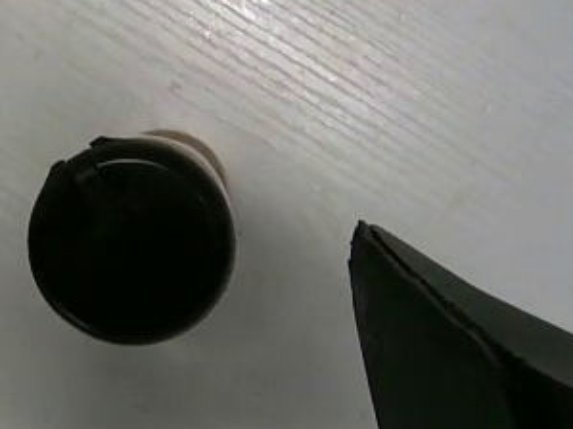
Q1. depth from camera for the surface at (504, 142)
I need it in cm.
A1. 25.3 cm

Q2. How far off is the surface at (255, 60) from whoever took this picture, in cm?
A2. 24.3 cm

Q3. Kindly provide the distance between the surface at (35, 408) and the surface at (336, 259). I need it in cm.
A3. 11.4 cm

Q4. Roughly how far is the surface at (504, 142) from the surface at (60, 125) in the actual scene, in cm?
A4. 14.5 cm

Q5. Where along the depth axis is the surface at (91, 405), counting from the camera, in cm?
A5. 25.4 cm

